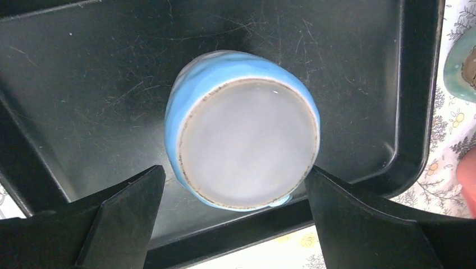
How many cm is the mug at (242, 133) from the camera along each axis? The axes are x right, y down, z forward; give signed x, y, z.
0.1, -0.2, 11.2
